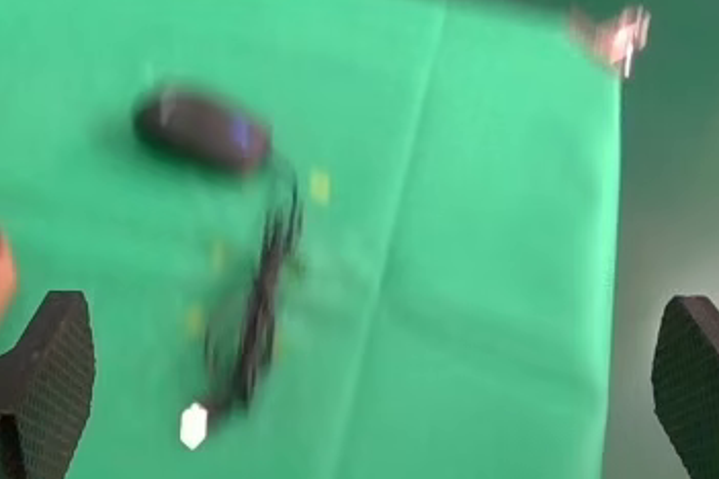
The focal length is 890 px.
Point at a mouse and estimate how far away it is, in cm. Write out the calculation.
Pixel: (187, 121)
Opposite edges: (139, 105), (270, 148)
Size in the image = √((270 - 139)² + (148 - 105)²) = 138 px
Actual size ≈ 9.6 cm
Distance from the camera = focal length × actual size / size in the image = 890 × 9.6 / 138 = 61.9 cm
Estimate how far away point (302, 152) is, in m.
0.65
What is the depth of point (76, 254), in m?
0.57
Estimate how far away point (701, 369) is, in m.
0.14
